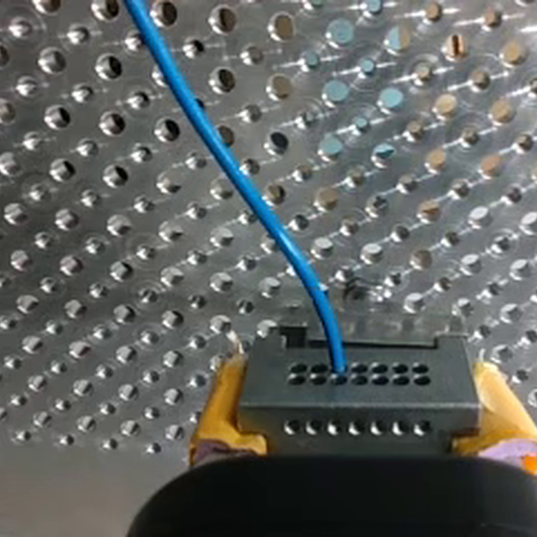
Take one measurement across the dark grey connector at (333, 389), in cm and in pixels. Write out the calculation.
Real size ≈ 4.1 cm
Edges: (238, 389), (475, 389)
Size in pixels = 475 − 238 = 237 px
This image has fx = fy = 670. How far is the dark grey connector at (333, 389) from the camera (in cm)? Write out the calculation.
Depth = focal length × real size / size in pixels = 670 × 4.1 / 237 = 11.6 cm
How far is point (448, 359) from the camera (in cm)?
12.5
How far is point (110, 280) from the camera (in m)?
0.279
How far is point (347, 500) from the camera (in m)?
0.079
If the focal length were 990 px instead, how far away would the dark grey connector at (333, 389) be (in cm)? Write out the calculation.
Depth = focal length × real size / size in pixels = 990 × 4.1 / 237 = 17.1 cm
